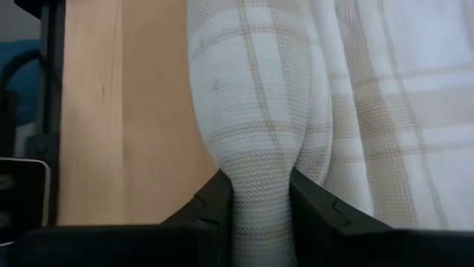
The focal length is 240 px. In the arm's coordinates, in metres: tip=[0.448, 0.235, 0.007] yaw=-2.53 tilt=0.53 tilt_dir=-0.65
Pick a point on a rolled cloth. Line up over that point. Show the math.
Rolled cloth: pixel (258, 148)
Going straight down, the gripper lands at: (260, 176)
Gap right in the picture ≈ 0.001 m
Gap up in the picture ≈ 0.010 m
Picture right, in the arm's axes = (cos(yaw), sin(yaw)) = (cos(-2.53), sin(-2.53)) = (-0.819, -0.574)
Picture up, in the arm's axes = (-sin(yaw), cos(yaw)) = (0.574, -0.819)
Move = gap right · picture right + gap up · picture up = 0.001 · (-0.819, -0.574) + 0.010 · (0.574, -0.819) = (0.005, -0.009) m
Goal = tip + move = (0.448, 0.235) + (0.005, -0.009) = (0.453, 0.226) m
Length of the move = √(0.005² + (-0.009)²) = 0.010 m
Lined up before moving (within 0.02 m)? 0.010 < 0.02, so yes
